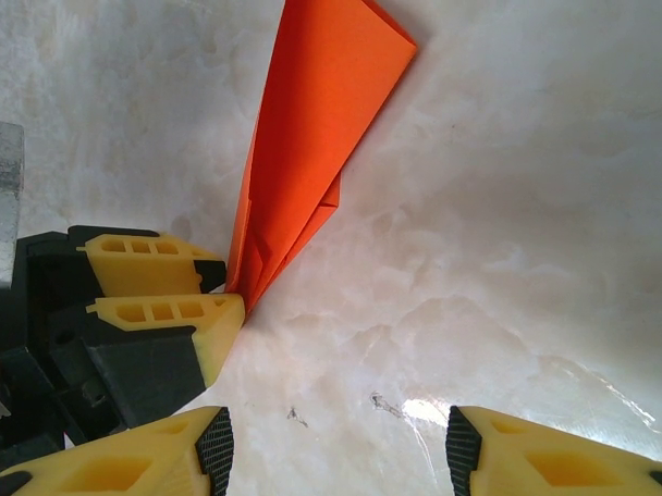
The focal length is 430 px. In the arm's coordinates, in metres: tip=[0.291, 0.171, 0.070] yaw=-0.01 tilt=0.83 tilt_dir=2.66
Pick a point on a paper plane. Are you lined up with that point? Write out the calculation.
Paper plane: at (316, 120)
Going straight down, the gripper lands at: (470, 360)
Offset right in the image ~ -0.061 m
Offset up in the image ~ 0.082 m
Image right, in the arm's axes = (cos(yaw), sin(yaw)) = (cos(-0.01), sin(-0.01)) = (1.000, -0.010)
Image up, in the arm's axes = (-sin(yaw), cos(yaw)) = (0.010, 1.000)
Move = offset right * image right + offset up * image up = -0.061 * (1.000, -0.010) + 0.082 * (0.010, 1.000) = (-0.060, 0.083) m
New position = tip + move = (0.291, 0.171) + (-0.060, 0.083) = (0.231, 0.254) m
Length of the move = sqrt((-0.060)**2 + 0.083**2) = 0.102 m
Lined up (within 0.02 m)? 0.102 >= 0.02, so no
